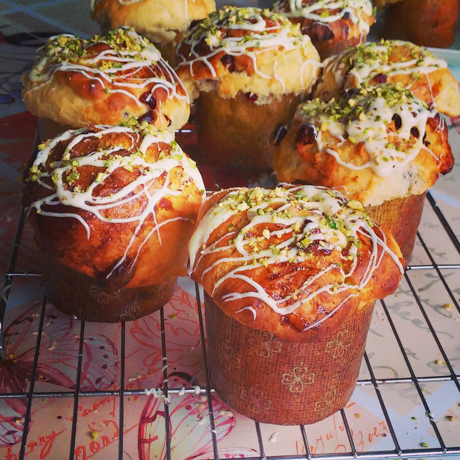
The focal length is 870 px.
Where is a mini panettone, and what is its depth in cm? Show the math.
Location: (288, 295)
Edge pixels: (279, 423), (297, 186)
Span in the image = sqrt((297 - 279)**2 + (423 - 186)**2) = 238 px
Physical span ~ 10.2 cm
Distance from the camera = focal length * physical span / span in the image = 870 * 10.2 / 238 = 37.3 cm
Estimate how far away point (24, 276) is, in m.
0.47
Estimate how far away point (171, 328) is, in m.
0.45
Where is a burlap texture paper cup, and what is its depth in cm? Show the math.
Location: (284, 367)
Edge pixels: (208, 366), (359, 368)
Span in the image = sqrt((359 - 208)**2 + (368 - 366)**2) = 151 px
Physical span ~ 6.6 cm
Distance from the camera = focal length * physical span / span in the image = 870 * 6.6 / 151 = 38.0 cm
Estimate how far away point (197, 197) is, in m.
0.42
